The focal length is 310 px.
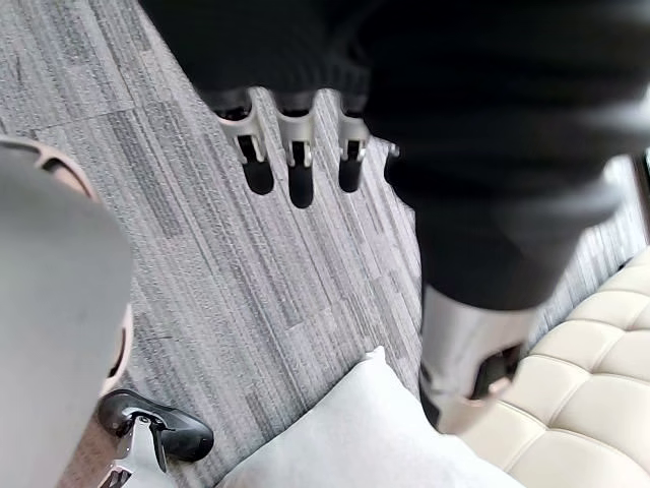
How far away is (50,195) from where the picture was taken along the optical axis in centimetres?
11.7

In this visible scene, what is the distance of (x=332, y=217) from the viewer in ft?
2.208

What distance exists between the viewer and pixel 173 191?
524mm

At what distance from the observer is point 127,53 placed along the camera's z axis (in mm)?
496

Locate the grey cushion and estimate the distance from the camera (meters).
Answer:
(354,437), 0.500 meters

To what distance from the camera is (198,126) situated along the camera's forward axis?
542 mm

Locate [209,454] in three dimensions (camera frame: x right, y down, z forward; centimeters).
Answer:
(-21.5, 35.3, 53.8)

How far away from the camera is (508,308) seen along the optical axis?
2.54 inches

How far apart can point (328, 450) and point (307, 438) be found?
50 millimetres

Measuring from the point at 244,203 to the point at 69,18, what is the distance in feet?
1.223

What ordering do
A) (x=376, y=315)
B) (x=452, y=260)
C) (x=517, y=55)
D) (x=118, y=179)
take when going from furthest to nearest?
(x=376, y=315) → (x=118, y=179) → (x=452, y=260) → (x=517, y=55)

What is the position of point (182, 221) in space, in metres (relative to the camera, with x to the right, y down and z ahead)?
(-0.261, -0.056, 0.534)

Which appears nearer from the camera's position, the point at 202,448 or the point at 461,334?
the point at 461,334

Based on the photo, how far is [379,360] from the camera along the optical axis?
663 mm

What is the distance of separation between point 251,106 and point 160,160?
0.478m

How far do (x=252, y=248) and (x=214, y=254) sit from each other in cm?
6.8

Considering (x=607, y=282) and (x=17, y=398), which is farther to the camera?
(x=607, y=282)

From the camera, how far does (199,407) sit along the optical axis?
1.738ft
